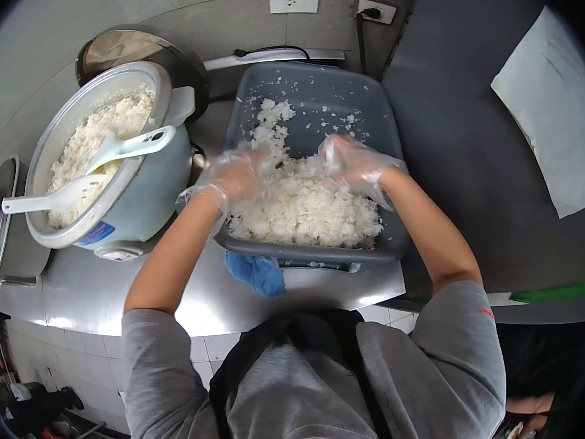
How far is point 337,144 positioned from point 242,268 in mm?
300

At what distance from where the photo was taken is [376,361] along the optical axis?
0.633 ft

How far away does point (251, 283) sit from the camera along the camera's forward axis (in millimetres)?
443

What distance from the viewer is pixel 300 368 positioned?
0.711ft

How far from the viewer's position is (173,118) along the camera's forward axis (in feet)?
1.080

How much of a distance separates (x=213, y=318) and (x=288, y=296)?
185 mm

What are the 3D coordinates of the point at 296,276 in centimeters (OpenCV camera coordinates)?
(1.1, 12.8, 49.0)

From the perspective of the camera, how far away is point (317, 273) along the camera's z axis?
49.3 centimetres

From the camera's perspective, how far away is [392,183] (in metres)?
0.303

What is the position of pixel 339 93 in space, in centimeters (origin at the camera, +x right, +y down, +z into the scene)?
(14.0, -36.4, 57.0)

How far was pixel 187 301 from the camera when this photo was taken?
1.520ft

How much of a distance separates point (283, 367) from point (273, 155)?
463mm

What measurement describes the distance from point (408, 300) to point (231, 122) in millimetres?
673

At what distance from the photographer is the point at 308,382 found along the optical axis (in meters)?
0.197

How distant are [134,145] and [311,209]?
0.336 metres

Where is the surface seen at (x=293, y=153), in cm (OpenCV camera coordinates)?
(0.4, -17.2, 56.5)

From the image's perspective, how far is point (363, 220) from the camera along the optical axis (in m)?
0.463
